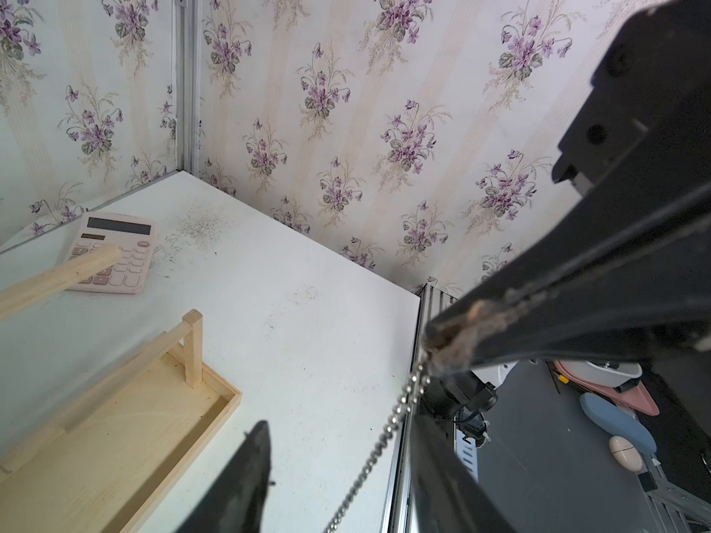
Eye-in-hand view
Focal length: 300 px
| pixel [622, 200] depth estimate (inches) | 2.5 |
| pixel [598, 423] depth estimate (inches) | 26.9 |
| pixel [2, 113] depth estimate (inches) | 16.5 |
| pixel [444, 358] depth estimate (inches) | 2.7 |
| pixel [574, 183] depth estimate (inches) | 4.9 |
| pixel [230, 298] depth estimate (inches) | 22.2 |
